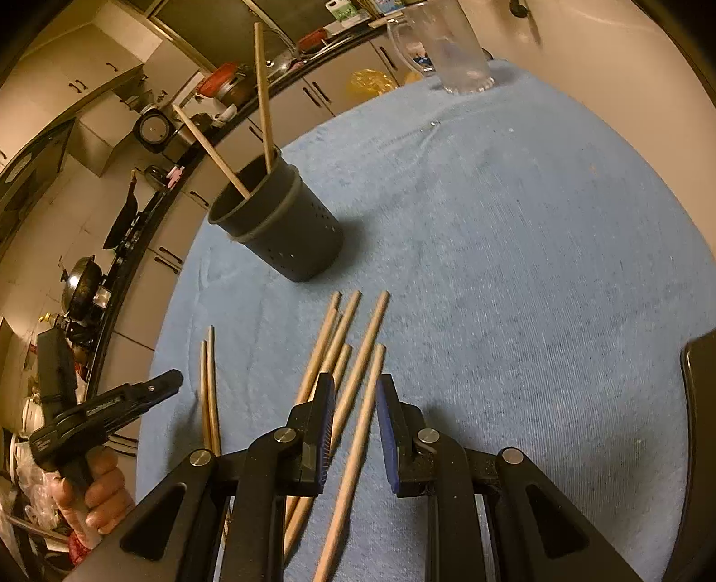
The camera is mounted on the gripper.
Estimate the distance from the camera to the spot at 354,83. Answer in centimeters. around 56.1 centimeters
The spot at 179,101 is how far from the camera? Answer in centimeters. around 136.1 centimeters
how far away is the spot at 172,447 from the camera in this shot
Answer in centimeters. around 24.6 centimeters
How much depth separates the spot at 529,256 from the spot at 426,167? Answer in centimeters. around 9.2 centimeters
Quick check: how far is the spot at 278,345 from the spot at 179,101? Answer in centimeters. around 220.5 centimeters
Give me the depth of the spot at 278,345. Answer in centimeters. around 23.2 centimeters
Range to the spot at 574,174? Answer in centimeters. around 16.0 centimeters
